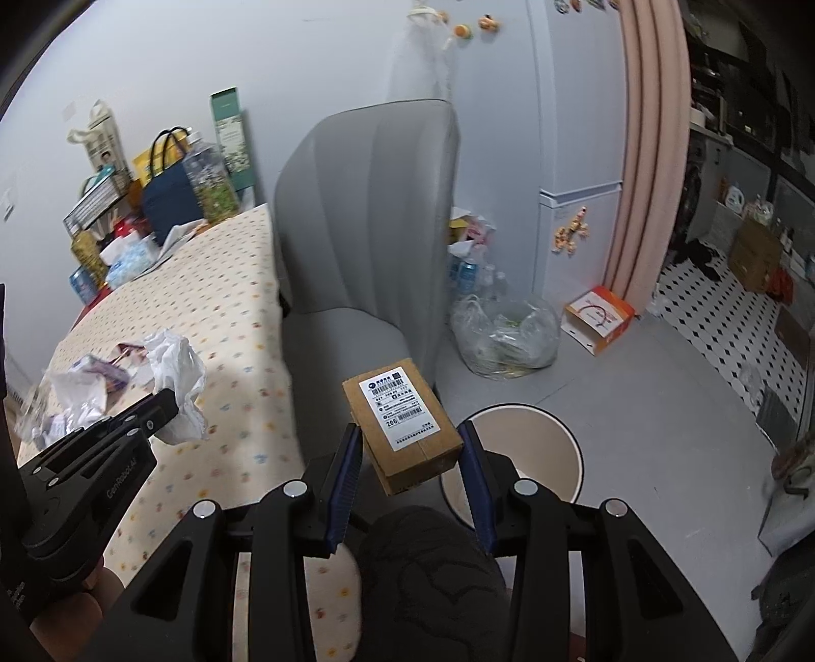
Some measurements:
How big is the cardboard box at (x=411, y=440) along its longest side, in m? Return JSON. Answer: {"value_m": 0.048}
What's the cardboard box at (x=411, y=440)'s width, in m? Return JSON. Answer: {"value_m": 0.031}
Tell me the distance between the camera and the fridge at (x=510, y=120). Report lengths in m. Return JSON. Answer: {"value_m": 0.696}
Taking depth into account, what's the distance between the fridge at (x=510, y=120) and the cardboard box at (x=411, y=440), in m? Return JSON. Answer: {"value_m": 0.961}
